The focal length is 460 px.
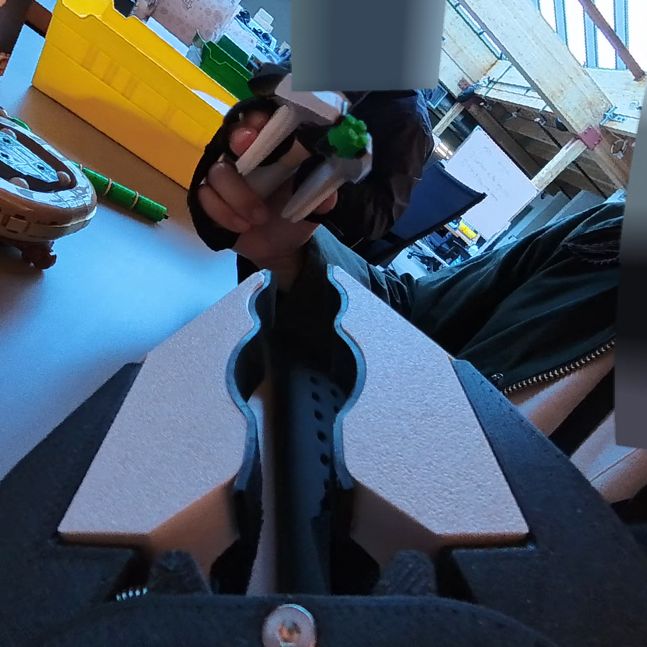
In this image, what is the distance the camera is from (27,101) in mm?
445

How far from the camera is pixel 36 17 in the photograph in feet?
2.164

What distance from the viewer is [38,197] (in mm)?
244

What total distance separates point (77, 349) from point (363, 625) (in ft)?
0.842

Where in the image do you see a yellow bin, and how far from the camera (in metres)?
(129, 86), 0.490 metres

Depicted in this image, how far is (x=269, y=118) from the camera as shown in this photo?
10.10 inches

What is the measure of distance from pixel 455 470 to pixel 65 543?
5.8 centimetres

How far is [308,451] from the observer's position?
307 mm

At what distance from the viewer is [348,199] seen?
1101 millimetres

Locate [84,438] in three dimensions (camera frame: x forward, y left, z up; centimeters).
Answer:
(7.7, 4.1, -1.9)

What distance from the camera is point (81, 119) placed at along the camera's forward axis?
1.668 ft

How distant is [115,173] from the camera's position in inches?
18.33

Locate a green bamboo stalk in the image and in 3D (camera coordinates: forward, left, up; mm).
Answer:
(125, 196), at (412, 183, 118)

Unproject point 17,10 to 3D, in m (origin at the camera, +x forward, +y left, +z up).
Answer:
(0.407, 0.285, 0.292)
